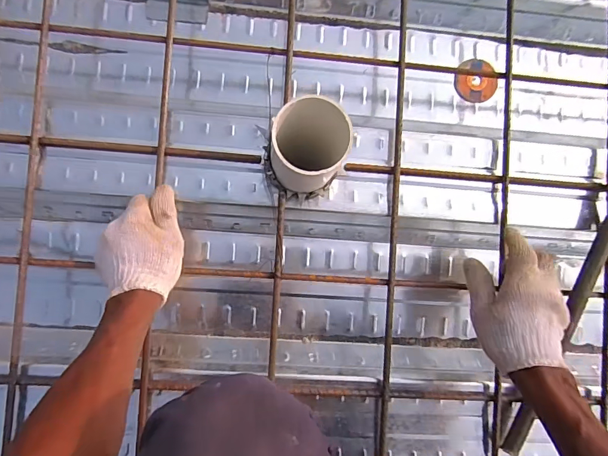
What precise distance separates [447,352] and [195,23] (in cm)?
58.5

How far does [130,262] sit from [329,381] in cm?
28.3

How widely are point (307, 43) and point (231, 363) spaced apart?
459mm

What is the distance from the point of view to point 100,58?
0.542 m

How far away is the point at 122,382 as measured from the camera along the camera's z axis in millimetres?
352

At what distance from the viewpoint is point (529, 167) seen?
1.787 feet

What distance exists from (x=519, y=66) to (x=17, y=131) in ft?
2.368

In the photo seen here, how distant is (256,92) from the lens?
1.839 feet

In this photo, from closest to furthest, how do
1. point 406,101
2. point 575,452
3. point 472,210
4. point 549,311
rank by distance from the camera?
point 575,452 → point 549,311 → point 472,210 → point 406,101

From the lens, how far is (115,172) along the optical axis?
487mm

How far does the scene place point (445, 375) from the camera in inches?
21.92

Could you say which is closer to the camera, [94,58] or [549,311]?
[549,311]

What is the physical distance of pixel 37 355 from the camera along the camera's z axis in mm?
487

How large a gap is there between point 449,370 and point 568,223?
0.266 metres

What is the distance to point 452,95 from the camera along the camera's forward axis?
59.5cm

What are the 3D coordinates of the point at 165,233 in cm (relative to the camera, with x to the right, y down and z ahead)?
(-15.6, 0.6, 44.5)

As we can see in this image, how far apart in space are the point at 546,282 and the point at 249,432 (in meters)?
0.372

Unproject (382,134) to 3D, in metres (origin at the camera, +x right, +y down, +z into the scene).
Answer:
(0.103, -0.124, 0.529)

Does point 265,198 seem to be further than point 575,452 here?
Yes

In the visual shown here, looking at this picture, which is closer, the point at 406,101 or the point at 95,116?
the point at 95,116

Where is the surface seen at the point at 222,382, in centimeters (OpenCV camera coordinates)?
(-5.4, 10.3, 26.6)

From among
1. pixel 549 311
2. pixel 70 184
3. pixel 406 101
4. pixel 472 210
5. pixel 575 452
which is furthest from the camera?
pixel 406 101

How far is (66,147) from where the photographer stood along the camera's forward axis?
0.479 metres
